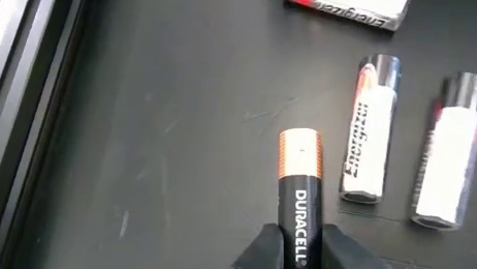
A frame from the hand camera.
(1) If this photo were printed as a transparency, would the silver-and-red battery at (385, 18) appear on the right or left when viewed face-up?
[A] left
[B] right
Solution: B
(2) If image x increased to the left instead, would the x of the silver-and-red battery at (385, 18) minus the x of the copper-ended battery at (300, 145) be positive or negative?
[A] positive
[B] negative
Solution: B
